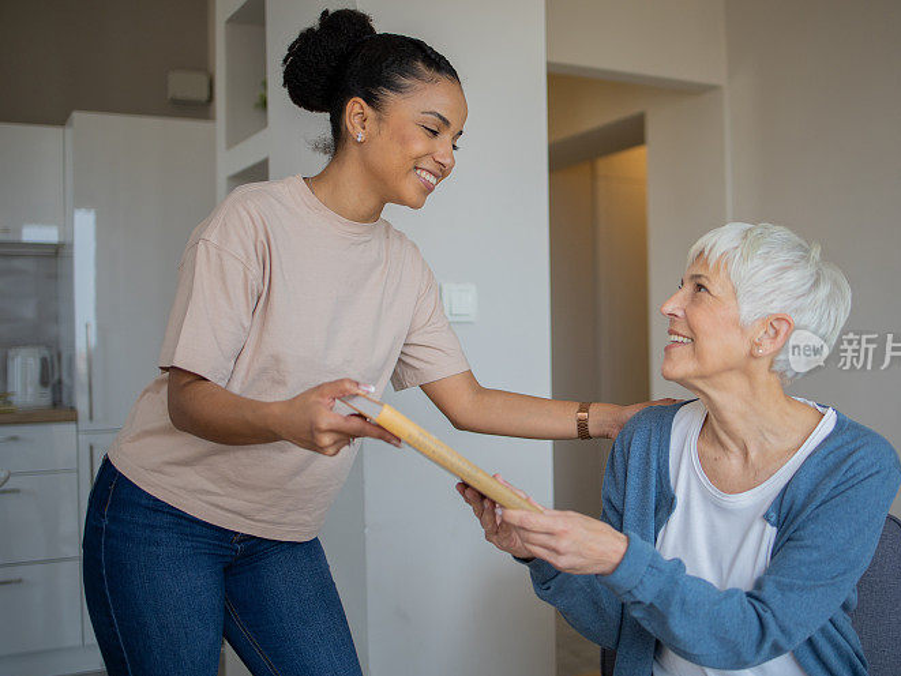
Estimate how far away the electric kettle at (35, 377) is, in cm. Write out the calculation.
Opposite edges: (31, 346), (31, 408)
Real size ≈ 28.3 cm
Size in the image = 408 - 346 = 62 px
Focal length ≈ 1000 px
Distance = focal length · real size / size in the image = 1000 · 28.3 / 62 = 456.5 cm
